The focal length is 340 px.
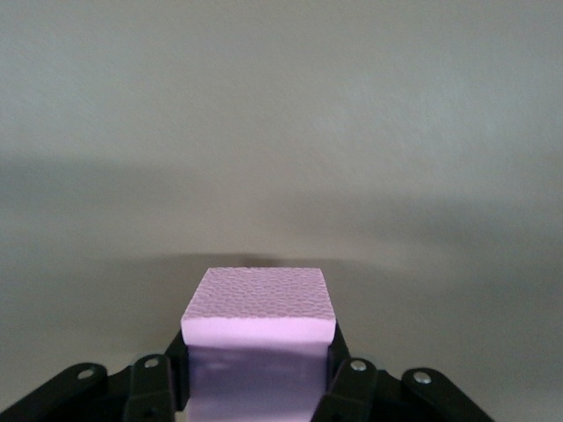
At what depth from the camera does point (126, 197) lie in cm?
20.9

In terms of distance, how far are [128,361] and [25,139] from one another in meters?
0.154

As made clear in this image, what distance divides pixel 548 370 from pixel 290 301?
25.3 centimetres

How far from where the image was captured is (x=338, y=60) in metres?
0.207

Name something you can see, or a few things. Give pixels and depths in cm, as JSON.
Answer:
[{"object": "pink block", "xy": [259, 317], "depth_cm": 12.1}]

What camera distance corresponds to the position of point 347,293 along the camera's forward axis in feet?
0.768

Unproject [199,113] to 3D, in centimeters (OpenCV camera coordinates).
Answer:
(-5.1, -6.1, 20.5)

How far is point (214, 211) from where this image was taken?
0.708ft

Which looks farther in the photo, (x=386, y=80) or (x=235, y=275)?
(x=386, y=80)

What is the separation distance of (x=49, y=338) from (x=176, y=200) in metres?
0.124

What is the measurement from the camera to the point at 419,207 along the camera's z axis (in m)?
0.229

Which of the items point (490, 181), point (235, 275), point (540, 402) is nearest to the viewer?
point (235, 275)

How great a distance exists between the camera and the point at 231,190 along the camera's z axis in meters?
0.215

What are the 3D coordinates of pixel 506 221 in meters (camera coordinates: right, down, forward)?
(0.155, 0.004, 0.236)

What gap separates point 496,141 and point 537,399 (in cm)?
20.5

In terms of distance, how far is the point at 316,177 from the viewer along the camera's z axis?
21.8cm

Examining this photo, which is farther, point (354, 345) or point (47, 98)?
point (354, 345)

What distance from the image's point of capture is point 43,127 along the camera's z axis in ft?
0.649
